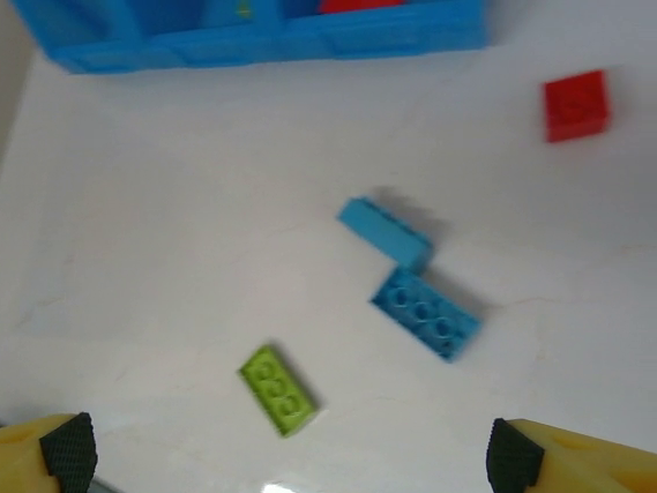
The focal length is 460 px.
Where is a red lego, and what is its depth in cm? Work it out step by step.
Position in the image: (576, 101)
Edges: (570, 78), (581, 137)
Size in the image = √((581 − 570)² + (137 − 78)²) = 60 px
Physical size ≈ 3.5 cm
Depth = focal length × physical size / size in the image = 460 × 3.5 / 60 = 26.8 cm
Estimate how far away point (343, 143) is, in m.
0.359
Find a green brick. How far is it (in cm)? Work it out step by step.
Position in the image: (278, 391)
Edges: (254, 355), (302, 425)
Size in the image = √((302 − 254)² + (425 − 355)²) = 85 px
Physical size ≈ 6.6 cm
Depth = focal length × physical size / size in the image = 460 × 6.6 / 85 = 35.7 cm
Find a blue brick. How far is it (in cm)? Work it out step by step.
Position in the image: (442, 326)
Edges: (384, 282), (466, 343)
Size in the image = √((466 − 384)² + (343 − 282)²) = 102 px
Physical size ≈ 6.3 cm
Depth = focal length × physical size / size in the image = 460 × 6.3 / 102 = 28.4 cm
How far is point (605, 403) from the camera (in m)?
0.247
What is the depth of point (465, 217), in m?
0.302
